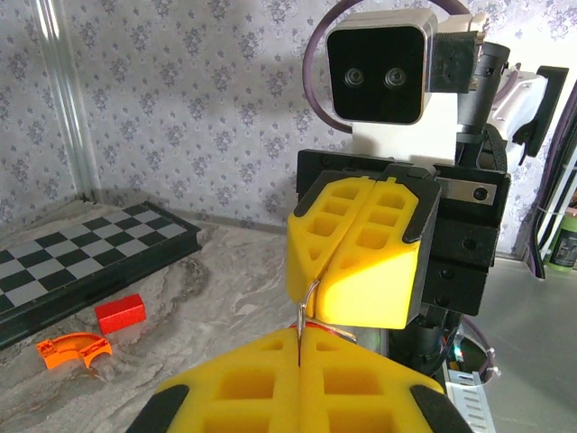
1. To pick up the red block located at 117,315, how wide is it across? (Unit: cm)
I'd say 3.8 cm.
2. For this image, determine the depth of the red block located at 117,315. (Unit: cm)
48.1 cm, roughly.
